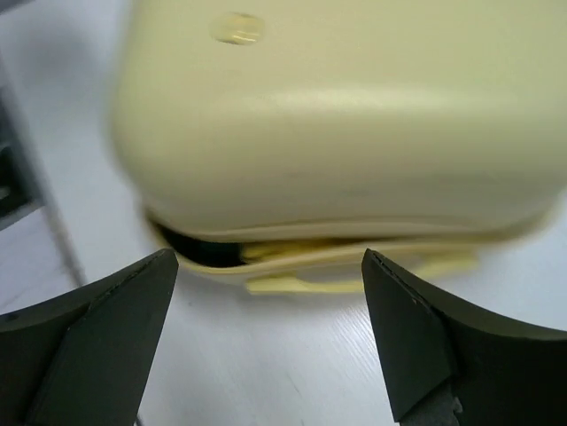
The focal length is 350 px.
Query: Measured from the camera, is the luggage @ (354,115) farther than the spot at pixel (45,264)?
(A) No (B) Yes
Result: (A)
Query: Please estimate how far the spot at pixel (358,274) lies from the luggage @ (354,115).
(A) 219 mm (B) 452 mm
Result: (A)
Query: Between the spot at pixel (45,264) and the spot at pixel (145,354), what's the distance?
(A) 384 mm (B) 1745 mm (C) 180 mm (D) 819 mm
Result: (A)
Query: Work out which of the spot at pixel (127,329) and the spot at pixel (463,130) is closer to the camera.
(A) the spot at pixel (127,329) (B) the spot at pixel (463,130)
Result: (A)
